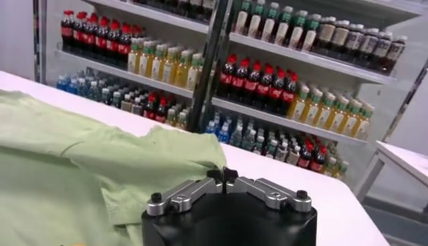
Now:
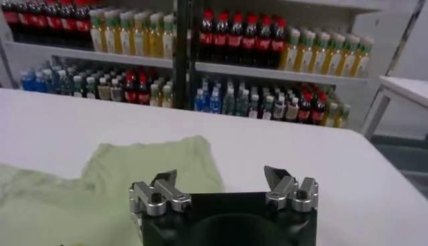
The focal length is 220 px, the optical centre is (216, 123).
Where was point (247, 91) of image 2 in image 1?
[254, 132]
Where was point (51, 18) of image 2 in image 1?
[99, 38]
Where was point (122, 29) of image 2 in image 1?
[155, 57]
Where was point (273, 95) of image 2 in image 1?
[278, 139]
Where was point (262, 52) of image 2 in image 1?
[273, 100]
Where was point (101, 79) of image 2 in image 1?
[126, 95]
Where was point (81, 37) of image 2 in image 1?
[119, 57]
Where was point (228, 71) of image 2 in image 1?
[240, 110]
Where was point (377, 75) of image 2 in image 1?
[374, 139]
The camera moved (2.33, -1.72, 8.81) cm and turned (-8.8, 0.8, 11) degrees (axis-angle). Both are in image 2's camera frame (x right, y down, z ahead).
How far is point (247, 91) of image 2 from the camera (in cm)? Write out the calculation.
Same point in image 1: (254, 132)
Lens distortion: small
Without the rotation = (254, 132) rotated by (8.8, -0.8, -11) degrees = (249, 91)
Shift in x = 249 - 247 = 2 px, too small to triangulate
Depth by eye ≈ 117.8 cm
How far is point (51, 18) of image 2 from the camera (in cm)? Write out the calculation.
Same point in image 1: (99, 38)
Lens distortion: small
Without the rotation = (99, 38) rotated by (8.8, -0.8, -11) degrees = (68, 23)
Shift in x = 68 - 51 = 17 px
Pixels from centre = 68 - 216 = -148 px
Depth = (focal length × move right - pixels from centre × move ahead) / shift = (220 × 2.33 - (-148) × 8.81) / 17 = (512.6 - (-1303.88)) / 17 = 1816.48 / 17 = 106.9 cm
